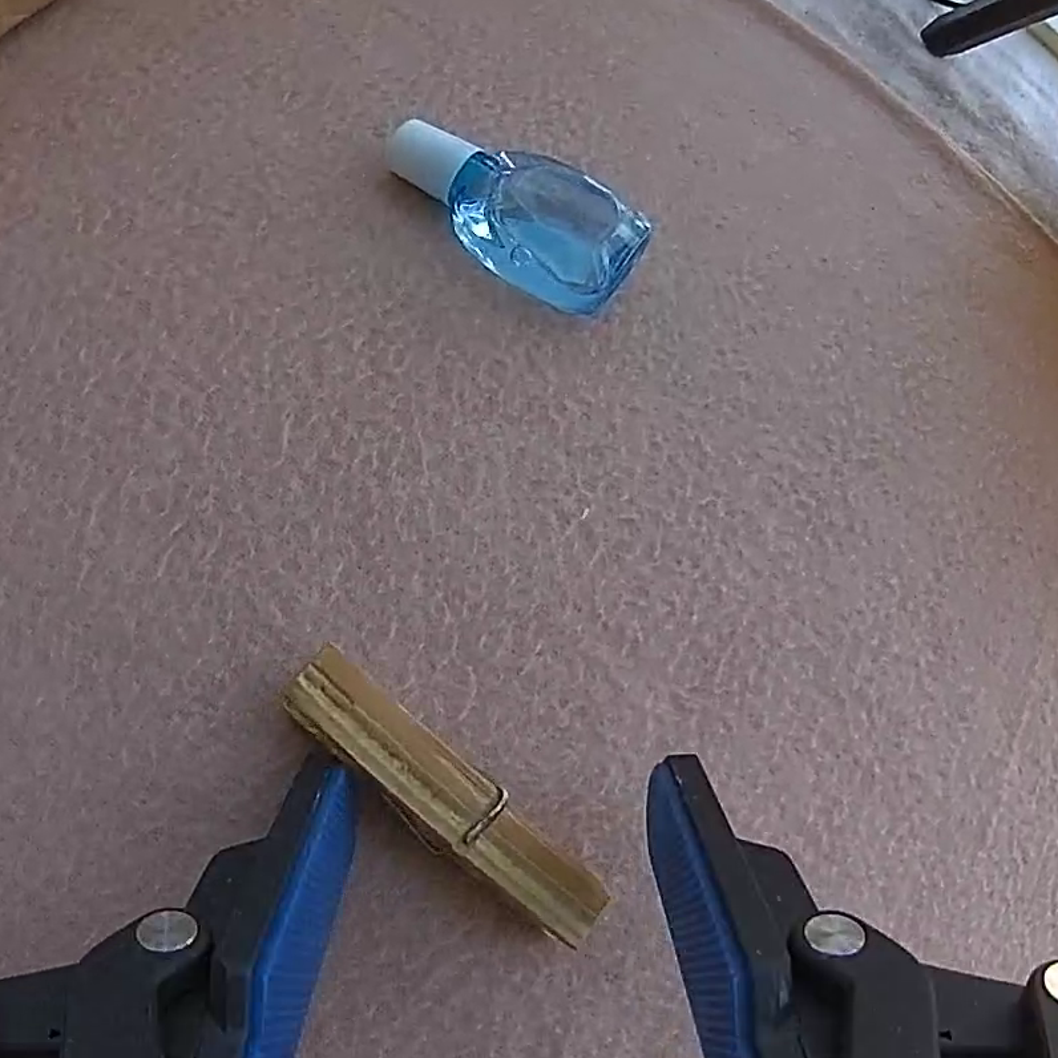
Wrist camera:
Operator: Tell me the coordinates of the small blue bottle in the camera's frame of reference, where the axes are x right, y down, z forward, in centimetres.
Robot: 0.9, -6.4, 14.6
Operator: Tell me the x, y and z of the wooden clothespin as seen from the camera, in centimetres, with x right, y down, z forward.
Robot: -0.6, 3.6, 11.7
